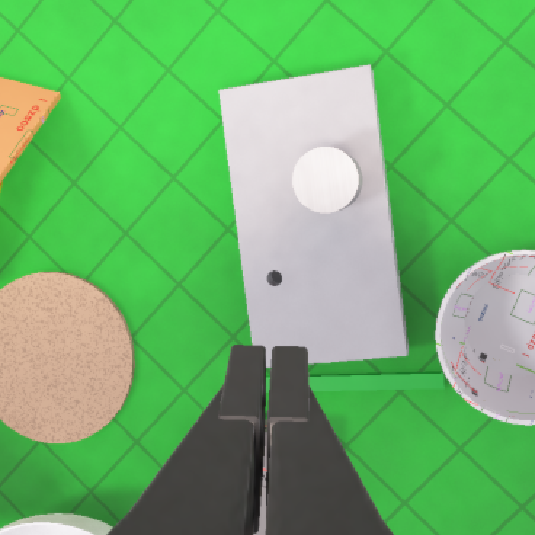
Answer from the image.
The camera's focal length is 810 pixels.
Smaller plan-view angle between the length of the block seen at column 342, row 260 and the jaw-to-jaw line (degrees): 81 deg
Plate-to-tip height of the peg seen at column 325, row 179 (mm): 26 mm
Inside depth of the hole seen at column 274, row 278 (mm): 14 mm
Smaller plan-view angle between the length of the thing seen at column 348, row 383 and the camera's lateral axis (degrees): 4 deg
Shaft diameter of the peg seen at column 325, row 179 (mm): 33 mm
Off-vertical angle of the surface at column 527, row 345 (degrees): 90 deg
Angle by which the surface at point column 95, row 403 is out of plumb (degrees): 90 deg
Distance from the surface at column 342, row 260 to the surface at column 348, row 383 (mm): 71 mm
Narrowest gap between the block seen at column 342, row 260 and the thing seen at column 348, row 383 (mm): 9 mm
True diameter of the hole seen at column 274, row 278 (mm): 8 mm
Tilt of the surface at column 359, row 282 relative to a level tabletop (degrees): 0 deg
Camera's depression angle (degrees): 77 deg
